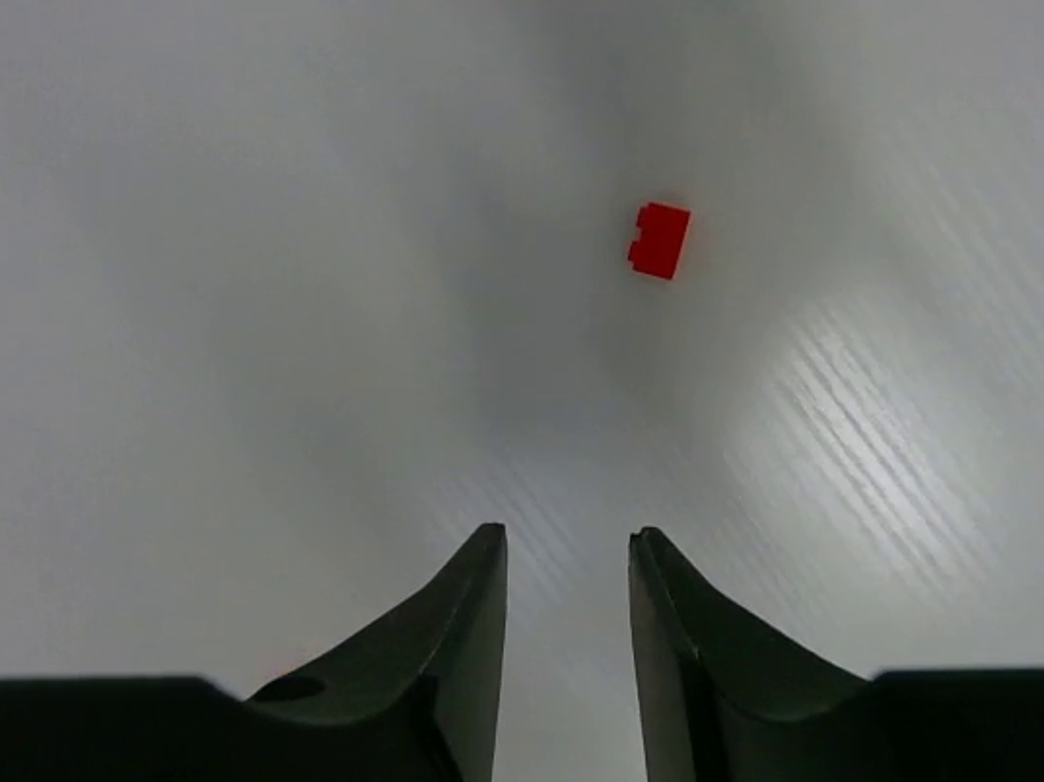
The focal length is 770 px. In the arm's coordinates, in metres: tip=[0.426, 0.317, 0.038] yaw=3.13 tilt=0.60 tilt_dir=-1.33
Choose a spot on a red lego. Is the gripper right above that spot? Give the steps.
Red lego: at (660, 222)
Going straight down, the gripper lands at: (603, 456)
Gap right in the picture: about 0.013 m
Gap up in the picture: about 0.058 m
Picture right, in the arm's axes = (cos(yaw), sin(yaw)) = (cos(3.13), sin(3.13)) = (-1.000, 0.012)
Picture up, in the arm's axes = (-sin(yaw), cos(yaw)) = (-0.012, -1.000)
Move = gap right * picture right + gap up * picture up = 0.013 * (-1.000, 0.012) + 0.058 * (-0.012, -1.000) = (-0.014, -0.058) m
New position = tip + move = (0.426, 0.317) + (-0.014, -0.058) = (0.412, 0.259) m
Length of the move = sqrt((-0.014)^2 + (-0.058)^2) = 0.060 m
Lined up (within 0.02 m)? 0.060 >= 0.02, so no
